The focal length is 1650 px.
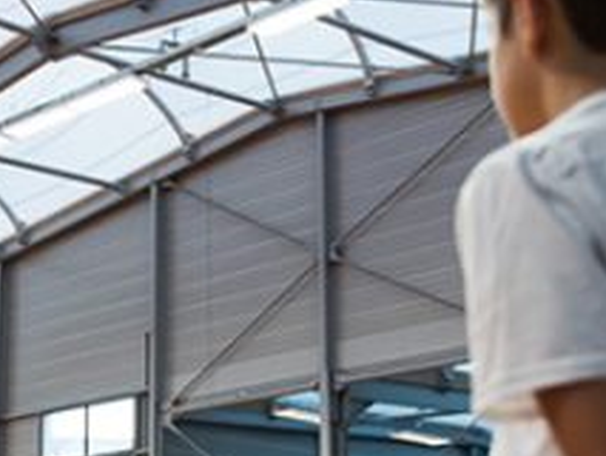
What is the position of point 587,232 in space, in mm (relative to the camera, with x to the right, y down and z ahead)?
(248, 5, 1500)

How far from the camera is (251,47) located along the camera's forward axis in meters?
27.3

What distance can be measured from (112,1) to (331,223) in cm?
623

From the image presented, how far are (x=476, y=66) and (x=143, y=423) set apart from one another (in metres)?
9.17

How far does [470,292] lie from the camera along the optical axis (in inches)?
62.0

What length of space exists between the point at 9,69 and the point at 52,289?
8132mm

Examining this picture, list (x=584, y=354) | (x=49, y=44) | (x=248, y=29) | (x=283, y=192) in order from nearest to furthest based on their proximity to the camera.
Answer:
(x=584, y=354), (x=248, y=29), (x=49, y=44), (x=283, y=192)

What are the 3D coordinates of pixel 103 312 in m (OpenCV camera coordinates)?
(-3.87, 1.62, 32.02)

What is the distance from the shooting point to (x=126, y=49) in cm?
2598

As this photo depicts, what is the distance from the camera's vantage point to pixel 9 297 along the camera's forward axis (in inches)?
1343

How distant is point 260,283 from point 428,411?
5195 millimetres

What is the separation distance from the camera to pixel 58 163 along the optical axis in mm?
31098

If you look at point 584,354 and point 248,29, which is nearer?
point 584,354

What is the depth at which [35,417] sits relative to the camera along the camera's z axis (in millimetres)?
32773

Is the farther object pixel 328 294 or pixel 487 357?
pixel 328 294

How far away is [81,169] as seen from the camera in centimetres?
3145

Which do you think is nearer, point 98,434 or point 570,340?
point 570,340

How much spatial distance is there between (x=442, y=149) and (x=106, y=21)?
19.9 ft

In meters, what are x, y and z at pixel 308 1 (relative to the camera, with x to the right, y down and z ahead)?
(0.04, -2.62, 19.70)

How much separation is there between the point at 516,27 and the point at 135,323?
2985cm

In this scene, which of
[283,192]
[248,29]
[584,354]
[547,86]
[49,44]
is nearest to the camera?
[584,354]

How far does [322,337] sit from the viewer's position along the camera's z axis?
91.3ft

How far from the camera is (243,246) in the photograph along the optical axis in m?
30.0
